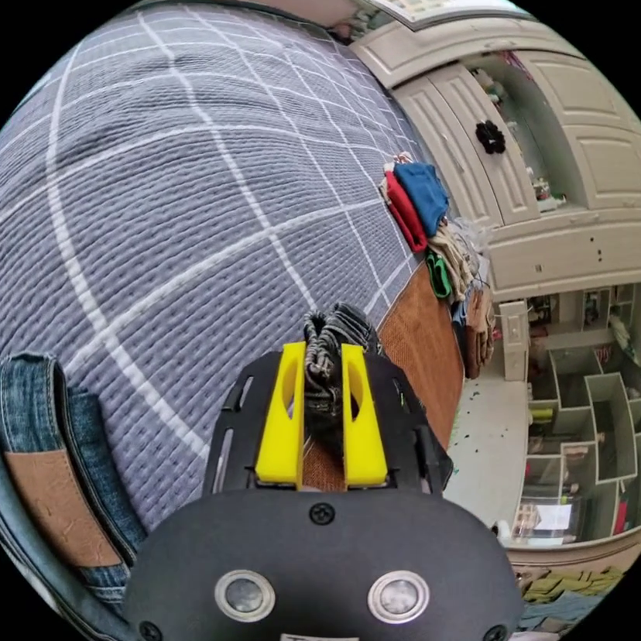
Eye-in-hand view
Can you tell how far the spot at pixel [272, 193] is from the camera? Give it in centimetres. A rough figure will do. 36 cm
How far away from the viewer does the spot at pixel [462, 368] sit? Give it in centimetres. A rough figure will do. 122 cm
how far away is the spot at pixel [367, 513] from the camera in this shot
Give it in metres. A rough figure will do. 0.04 m
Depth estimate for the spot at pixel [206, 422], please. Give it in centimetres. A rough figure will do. 22 cm
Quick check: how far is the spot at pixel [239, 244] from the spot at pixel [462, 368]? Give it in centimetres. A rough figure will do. 145 cm
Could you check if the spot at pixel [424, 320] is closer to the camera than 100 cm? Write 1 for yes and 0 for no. 1
